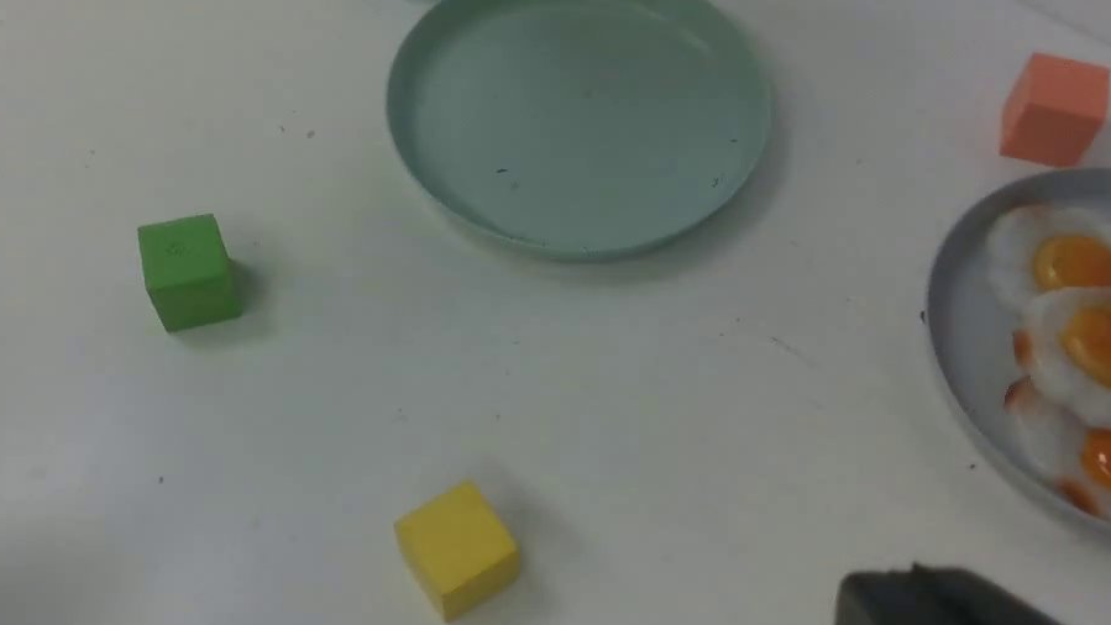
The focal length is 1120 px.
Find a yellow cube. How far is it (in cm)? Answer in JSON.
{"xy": [455, 540], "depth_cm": 42.5}
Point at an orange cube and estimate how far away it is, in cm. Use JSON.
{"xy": [1059, 101], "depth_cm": 52.0}
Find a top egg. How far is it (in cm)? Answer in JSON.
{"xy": [1059, 250], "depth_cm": 50.9}
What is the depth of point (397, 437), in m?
0.486
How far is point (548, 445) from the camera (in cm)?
48.2
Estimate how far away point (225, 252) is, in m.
0.495
